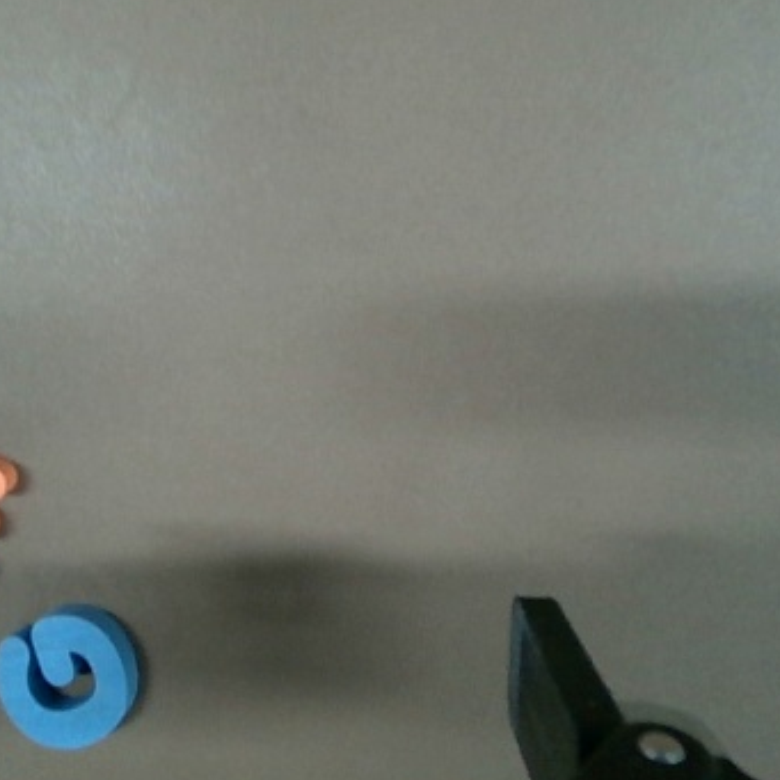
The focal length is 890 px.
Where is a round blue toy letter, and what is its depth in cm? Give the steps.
Pixel: (74, 641)
Endpoints: (10, 713), (132, 645)
Apparent size = √((132 - 10)² + (713 - 645)²) = 140 px
Physical size ≈ 3.3 cm
Distance from the camera = focal length · physical size / apparent size = 890 · 3.3 / 140 = 21.0 cm
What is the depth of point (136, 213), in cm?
20.5
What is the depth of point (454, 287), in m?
0.200
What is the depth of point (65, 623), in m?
0.204
